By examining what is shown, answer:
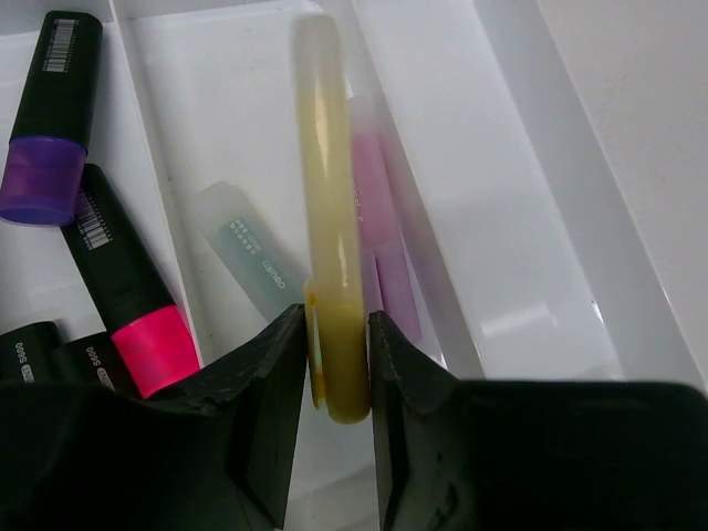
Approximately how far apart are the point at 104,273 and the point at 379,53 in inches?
6.99

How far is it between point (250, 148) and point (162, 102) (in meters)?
0.047

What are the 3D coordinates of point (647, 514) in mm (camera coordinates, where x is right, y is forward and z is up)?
(19, 28, -16)

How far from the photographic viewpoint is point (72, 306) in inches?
7.03

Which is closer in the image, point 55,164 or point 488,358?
point 55,164

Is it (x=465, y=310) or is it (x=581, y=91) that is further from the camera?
(x=581, y=91)

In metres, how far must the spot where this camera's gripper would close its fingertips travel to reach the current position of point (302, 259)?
0.055

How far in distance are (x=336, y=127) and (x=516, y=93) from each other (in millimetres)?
162

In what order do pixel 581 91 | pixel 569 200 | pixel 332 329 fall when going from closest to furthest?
1. pixel 332 329
2. pixel 569 200
3. pixel 581 91

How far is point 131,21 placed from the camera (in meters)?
0.207

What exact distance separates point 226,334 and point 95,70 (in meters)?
0.133

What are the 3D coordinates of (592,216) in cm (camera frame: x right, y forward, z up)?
(12.0, 21.7, 2.7)

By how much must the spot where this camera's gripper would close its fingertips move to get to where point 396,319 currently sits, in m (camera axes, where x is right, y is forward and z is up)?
(0.024, 0.039, -0.005)

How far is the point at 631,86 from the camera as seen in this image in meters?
0.270

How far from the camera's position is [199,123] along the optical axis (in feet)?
0.668

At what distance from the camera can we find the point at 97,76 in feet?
0.644

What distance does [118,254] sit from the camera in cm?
17.5

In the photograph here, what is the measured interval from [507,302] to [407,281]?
0.062 metres

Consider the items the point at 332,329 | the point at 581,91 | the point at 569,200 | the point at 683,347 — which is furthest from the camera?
the point at 581,91

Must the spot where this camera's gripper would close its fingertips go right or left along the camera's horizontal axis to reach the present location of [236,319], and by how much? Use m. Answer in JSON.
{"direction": "left", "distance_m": 0.045}

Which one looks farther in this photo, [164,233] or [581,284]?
[581,284]

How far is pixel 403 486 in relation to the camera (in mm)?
60

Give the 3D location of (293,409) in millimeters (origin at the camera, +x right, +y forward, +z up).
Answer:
(-17, 120, -39)

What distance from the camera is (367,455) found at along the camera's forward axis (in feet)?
0.623

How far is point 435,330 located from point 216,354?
97mm

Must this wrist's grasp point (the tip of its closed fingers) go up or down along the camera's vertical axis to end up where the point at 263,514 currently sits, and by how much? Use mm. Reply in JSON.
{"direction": "down", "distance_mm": 31}

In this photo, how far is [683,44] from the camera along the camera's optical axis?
28.7 centimetres
